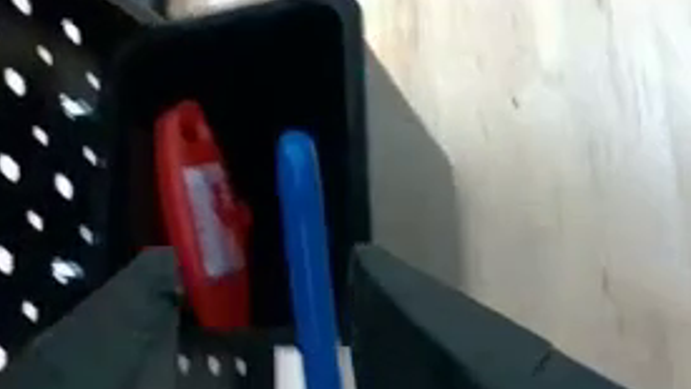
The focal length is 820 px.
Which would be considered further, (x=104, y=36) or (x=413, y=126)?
(x=413, y=126)

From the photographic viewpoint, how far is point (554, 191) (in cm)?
34.6

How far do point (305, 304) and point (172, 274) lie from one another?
0.292 ft

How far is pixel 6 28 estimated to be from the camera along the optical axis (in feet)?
0.680

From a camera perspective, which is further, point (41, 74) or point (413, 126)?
point (413, 126)

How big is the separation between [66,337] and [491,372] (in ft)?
0.126

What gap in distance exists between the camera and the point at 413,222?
0.252 metres

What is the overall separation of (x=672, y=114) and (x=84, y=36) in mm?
225

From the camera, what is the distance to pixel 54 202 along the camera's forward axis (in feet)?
0.723

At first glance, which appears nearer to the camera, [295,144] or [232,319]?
[295,144]

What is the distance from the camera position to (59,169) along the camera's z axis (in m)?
0.224

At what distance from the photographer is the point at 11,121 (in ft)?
0.677

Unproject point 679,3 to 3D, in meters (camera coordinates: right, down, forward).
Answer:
(0.129, -0.076, 0.343)

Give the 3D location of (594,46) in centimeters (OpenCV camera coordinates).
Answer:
(9.9, -6.1, 35.1)

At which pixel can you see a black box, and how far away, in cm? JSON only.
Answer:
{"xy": [255, 96], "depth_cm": 24.3}

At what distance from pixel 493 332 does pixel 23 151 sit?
0.541 ft

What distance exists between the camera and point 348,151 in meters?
0.214

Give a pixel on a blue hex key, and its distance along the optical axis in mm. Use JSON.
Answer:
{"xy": [307, 350], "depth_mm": 181}

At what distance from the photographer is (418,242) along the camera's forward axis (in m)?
0.257
